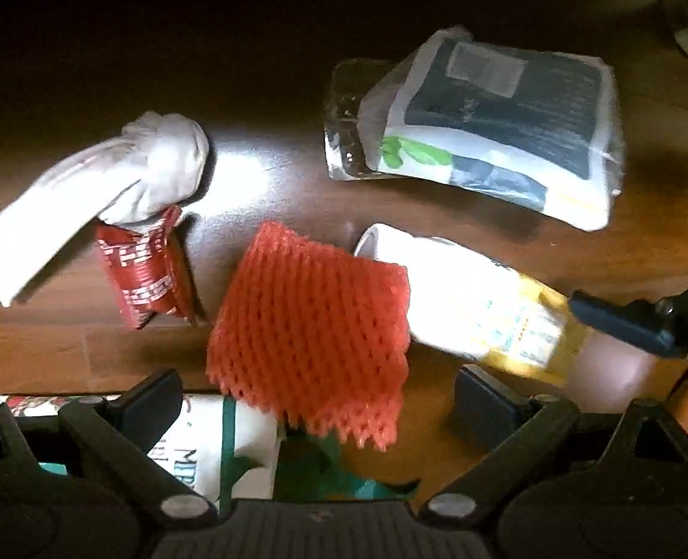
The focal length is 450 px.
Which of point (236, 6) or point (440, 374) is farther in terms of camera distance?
point (440, 374)

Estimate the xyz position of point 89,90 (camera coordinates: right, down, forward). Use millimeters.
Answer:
(-122, -90, 180)

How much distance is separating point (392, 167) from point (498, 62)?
6.4cm

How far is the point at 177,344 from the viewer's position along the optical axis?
22.0 cm

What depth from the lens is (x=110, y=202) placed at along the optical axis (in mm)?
167

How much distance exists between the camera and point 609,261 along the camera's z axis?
0.27 metres

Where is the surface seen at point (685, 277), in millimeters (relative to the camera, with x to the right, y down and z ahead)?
(279, 1, 293)

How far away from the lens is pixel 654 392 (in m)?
0.30

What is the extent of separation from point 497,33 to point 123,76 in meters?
0.20

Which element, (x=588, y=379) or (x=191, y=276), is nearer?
(x=191, y=276)

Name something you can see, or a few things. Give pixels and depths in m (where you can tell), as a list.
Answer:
- crumpled white tissue (100, 205): 0.166 m
- dark label (495, 132): 0.166 m
- small red wrapper (142, 272): 0.188 m
- red foam net (312, 327)

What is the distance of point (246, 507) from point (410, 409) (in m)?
0.20

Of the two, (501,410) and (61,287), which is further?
(61,287)

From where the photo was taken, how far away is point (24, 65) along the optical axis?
0.17 metres

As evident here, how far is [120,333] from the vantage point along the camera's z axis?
212 mm

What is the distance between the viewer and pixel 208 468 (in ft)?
0.68

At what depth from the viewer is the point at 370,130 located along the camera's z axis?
0.572ft

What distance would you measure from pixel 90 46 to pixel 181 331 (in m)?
0.15
